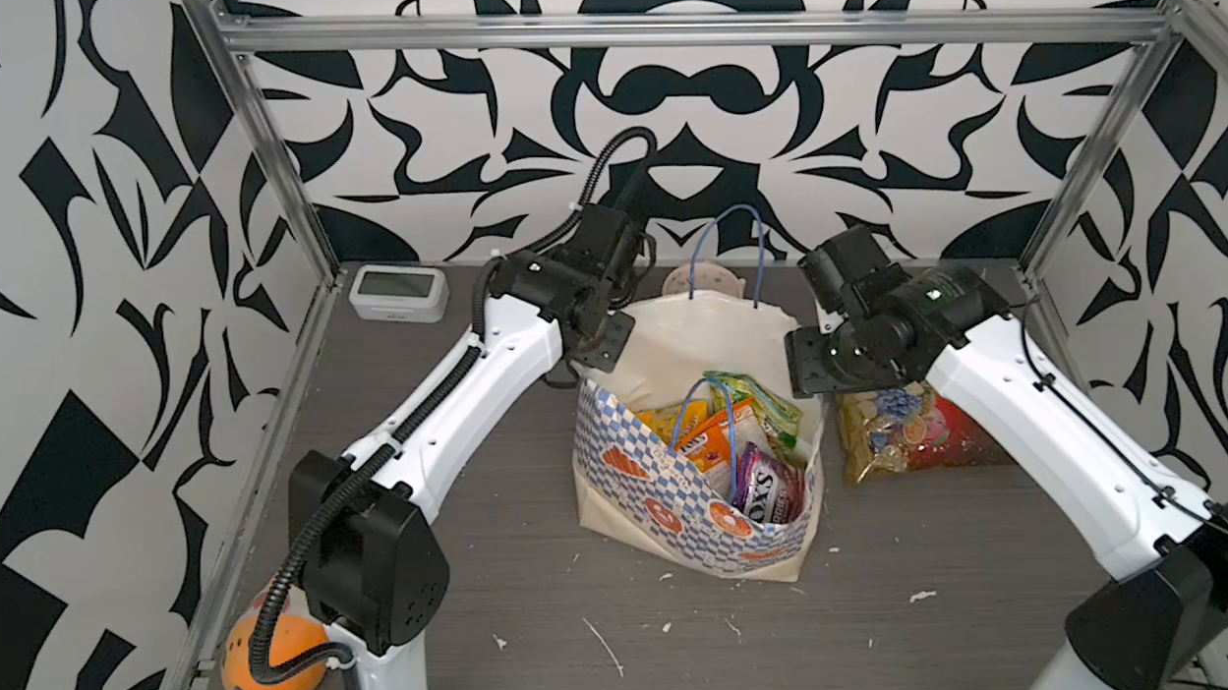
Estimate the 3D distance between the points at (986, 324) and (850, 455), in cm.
48.5
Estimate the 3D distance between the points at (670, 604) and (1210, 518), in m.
0.574
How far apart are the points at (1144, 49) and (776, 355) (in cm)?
62.6
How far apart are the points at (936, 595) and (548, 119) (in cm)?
81.4
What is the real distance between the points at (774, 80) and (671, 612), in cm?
71.4
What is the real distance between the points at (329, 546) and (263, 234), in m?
0.759
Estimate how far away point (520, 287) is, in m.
0.600
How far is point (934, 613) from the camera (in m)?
0.879
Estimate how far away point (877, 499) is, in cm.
97.0
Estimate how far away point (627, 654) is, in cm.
84.4
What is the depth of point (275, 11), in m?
0.931
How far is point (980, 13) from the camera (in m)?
0.958
